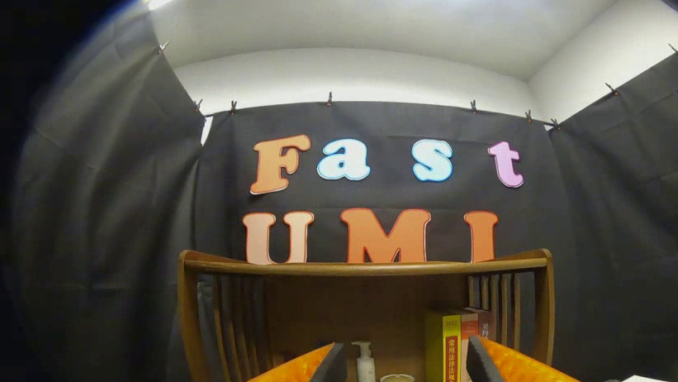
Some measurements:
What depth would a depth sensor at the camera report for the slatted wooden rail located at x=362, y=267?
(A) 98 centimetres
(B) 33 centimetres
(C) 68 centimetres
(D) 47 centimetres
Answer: B
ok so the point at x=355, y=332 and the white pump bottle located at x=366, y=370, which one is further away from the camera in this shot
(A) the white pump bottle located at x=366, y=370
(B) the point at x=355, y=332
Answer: B
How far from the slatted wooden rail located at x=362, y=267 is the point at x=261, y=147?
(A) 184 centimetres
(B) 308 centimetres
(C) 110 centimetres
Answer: C
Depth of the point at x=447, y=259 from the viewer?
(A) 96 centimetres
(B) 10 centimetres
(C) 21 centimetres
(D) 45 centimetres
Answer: A
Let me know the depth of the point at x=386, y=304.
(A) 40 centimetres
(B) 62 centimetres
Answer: B
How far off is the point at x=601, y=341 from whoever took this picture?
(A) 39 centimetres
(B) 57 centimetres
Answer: B
